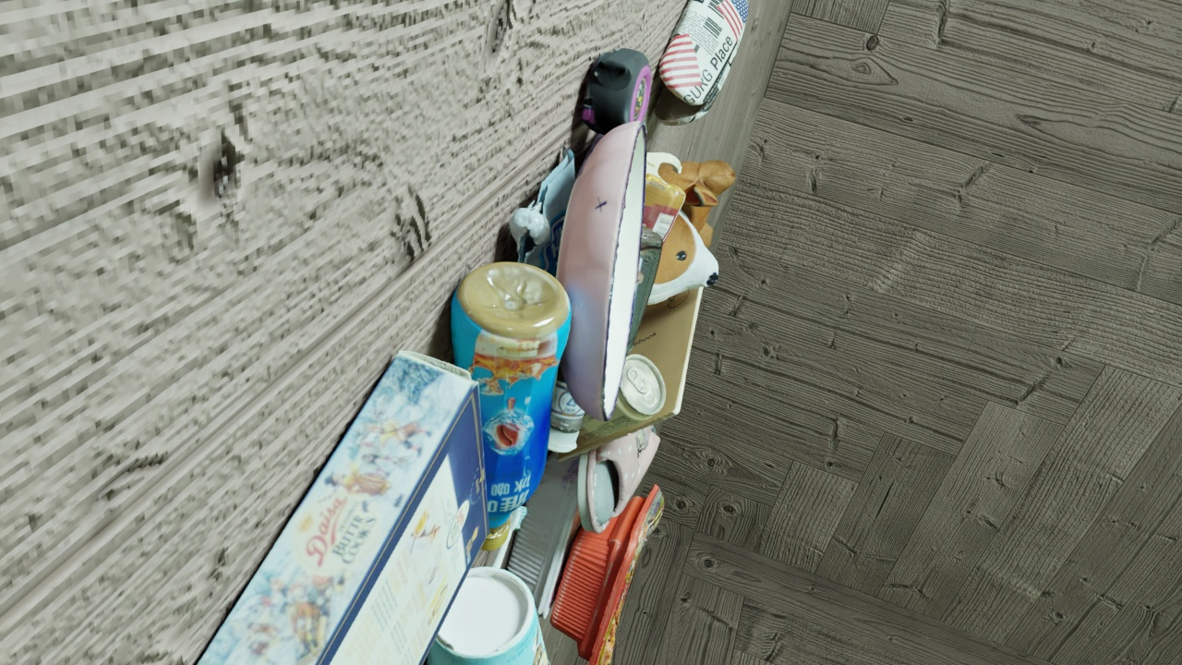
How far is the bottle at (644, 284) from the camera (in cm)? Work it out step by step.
Edge pixels: (663, 242), (550, 445)
True size ≈ 18.8 cm
Size in the image = sqrt((663 - 550)^2 + (445 - 242)^2) = 232 px
Focal length ≈ 850 px
Distance = focal length * true size / size in the image = 850 * 18.8 / 232 = 68.9 cm
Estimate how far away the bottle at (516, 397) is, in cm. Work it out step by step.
Edge pixels: (496, 262), (496, 550)
True size ≈ 17.6 cm
Size in the image = 550 - 262 = 288 px
Distance = focal length * true size / size in the image = 850 * 17.6 / 288 = 51.9 cm
